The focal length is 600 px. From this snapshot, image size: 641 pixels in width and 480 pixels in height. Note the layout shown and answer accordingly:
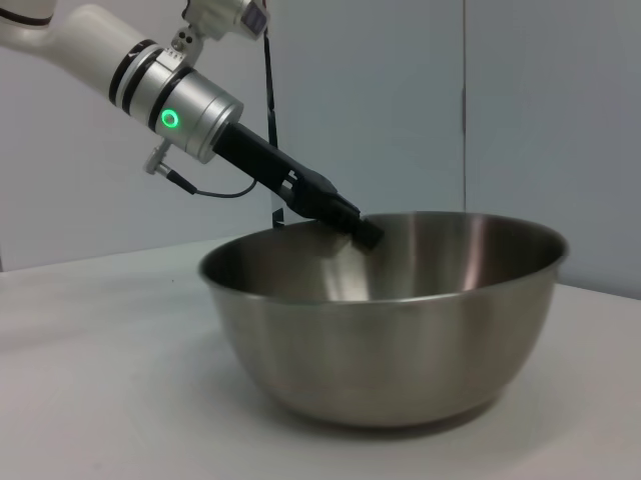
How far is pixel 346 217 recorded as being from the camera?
20.32 inches

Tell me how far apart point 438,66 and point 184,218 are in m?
0.462

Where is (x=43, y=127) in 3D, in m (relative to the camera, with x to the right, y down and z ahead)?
(-0.384, -0.155, 0.829)

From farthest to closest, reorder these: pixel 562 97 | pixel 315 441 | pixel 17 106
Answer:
pixel 17 106 > pixel 562 97 > pixel 315 441

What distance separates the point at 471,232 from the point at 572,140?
0.192m

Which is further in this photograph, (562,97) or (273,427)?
(562,97)

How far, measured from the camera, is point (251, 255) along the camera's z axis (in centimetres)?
48.8

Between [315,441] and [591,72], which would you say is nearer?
[315,441]

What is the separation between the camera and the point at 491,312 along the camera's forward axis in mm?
332

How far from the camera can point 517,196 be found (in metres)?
0.673

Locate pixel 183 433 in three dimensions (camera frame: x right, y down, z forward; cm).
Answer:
(-9.4, 12.5, 39.8)

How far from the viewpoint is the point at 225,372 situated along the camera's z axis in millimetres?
484

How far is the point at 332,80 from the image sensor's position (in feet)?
2.924

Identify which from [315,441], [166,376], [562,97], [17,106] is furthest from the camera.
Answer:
[17,106]

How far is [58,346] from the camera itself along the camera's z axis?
566 millimetres

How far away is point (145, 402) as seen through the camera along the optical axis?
0.446m

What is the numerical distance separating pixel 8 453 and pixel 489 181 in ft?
1.768

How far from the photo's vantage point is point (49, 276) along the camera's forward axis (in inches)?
32.09

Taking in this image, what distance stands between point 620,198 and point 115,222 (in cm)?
67.7

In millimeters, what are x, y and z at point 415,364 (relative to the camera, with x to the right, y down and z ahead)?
(49, 69, 338)

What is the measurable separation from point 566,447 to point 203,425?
0.227 m

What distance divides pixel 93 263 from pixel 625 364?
697 millimetres

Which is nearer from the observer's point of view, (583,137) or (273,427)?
(273,427)
